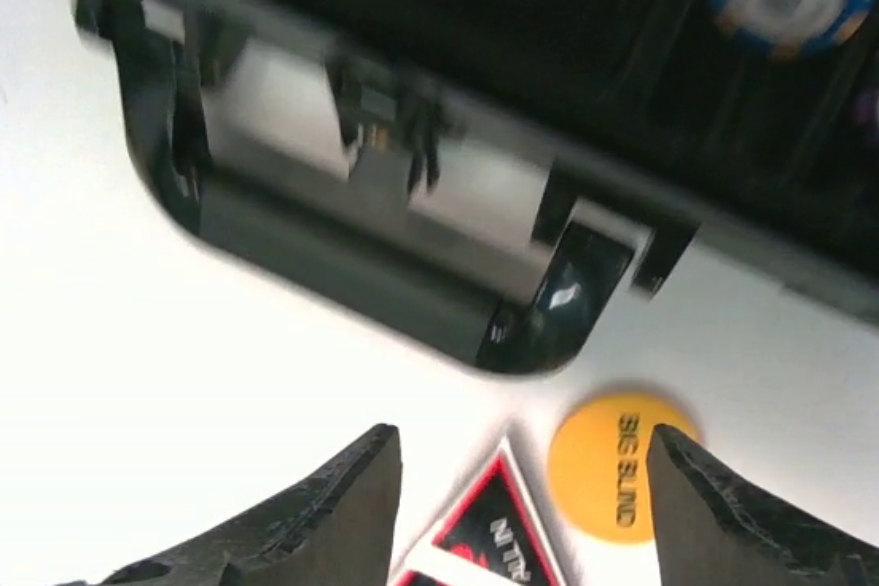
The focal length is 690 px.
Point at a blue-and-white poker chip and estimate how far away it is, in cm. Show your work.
Location: (792, 16)
Edge pixels: (715, 16), (865, 16)
Size in pixels = 865 − 715 = 150 px
True size ≈ 3.6 cm
Depth = focal length × true size / size in pixels = 690 × 3.6 / 150 = 16.6 cm
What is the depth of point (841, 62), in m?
0.171
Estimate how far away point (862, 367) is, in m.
0.205
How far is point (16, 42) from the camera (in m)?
0.205
